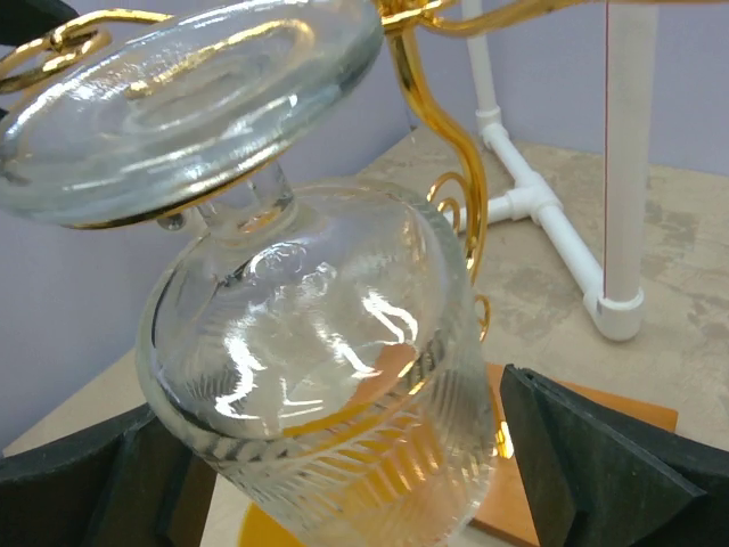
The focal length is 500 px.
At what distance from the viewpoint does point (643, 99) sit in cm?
27.3

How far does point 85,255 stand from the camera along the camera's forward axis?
1.818 ft

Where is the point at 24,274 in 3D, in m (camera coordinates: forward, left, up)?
(0.519, 0.355, -0.001)

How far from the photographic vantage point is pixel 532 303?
45.9 cm

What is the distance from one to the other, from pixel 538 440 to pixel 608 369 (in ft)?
1.024

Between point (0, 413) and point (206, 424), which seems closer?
point (206, 424)

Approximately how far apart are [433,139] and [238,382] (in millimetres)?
713

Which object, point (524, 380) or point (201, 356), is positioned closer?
point (201, 356)

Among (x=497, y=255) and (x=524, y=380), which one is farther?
(x=497, y=255)

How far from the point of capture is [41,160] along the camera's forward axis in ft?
0.232

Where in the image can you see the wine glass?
(303,342)

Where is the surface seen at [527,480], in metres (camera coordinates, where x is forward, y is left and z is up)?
(0.125, -0.042, -0.053)

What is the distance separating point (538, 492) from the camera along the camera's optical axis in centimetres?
11.7

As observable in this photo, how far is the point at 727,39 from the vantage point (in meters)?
0.441

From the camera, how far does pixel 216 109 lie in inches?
2.73

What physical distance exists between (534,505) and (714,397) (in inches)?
12.19

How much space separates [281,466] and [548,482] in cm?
6.4

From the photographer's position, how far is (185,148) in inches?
2.63
